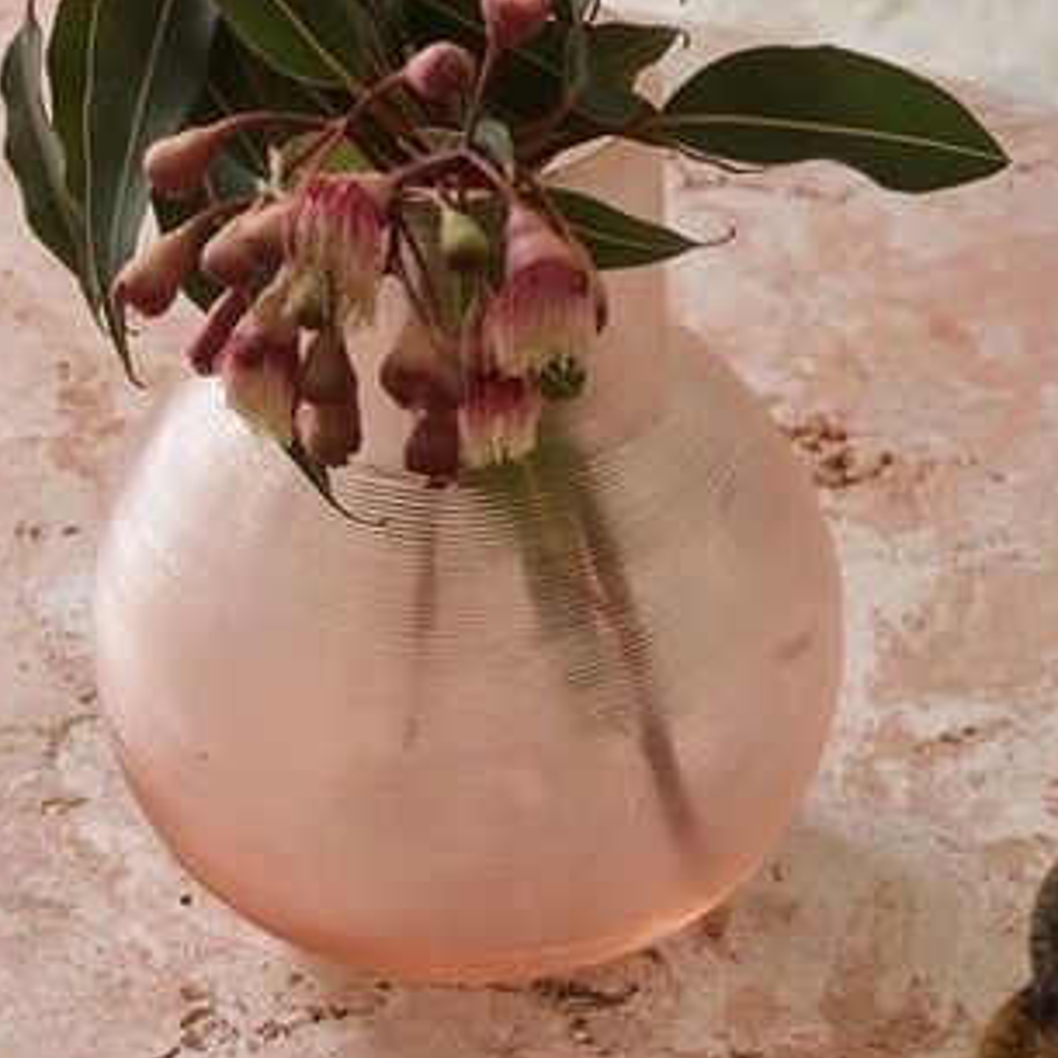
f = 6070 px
What distance is the green leaf at (133, 84) from the camera at (feet)?
about 4.6 ft
Tell me the width of the pink ribbed glass vase at (476, 664) in the real world. (Unit: feet)
about 0.6 ft
distance from camera to the pink ribbed glass vase at (476, 664) (feet)?
about 4.9 ft
